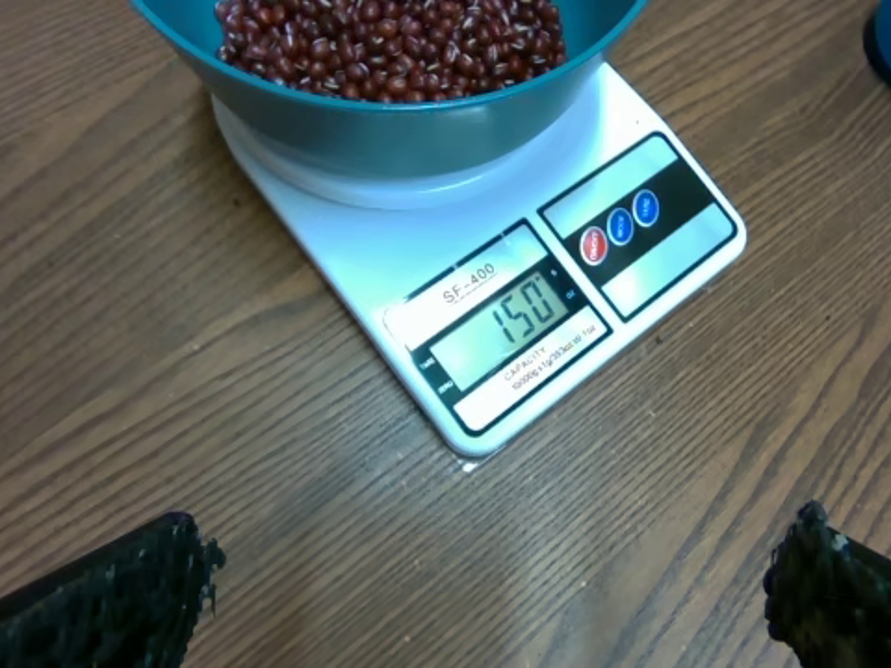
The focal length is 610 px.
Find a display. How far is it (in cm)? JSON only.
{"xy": [526, 308], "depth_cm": 22.6}
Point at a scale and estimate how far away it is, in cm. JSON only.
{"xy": [505, 266], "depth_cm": 22.8}
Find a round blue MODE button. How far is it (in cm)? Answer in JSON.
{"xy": [645, 197], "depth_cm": 24.5}
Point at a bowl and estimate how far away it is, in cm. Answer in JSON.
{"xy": [370, 140], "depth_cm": 16.8}
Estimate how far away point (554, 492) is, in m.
0.223
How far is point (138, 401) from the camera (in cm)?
21.8
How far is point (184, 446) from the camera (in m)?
0.215
